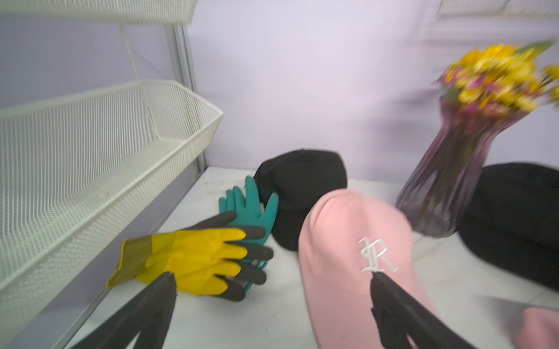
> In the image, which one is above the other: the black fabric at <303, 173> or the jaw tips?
the black fabric at <303, 173>
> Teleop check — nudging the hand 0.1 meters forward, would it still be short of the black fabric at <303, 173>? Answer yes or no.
yes
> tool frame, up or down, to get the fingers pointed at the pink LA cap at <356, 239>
down
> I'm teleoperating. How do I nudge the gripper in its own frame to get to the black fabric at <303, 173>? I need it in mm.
right: 55, down: 87 and forward: 277
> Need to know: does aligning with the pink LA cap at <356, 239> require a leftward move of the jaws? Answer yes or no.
no
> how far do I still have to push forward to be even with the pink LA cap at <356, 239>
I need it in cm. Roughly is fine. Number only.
14
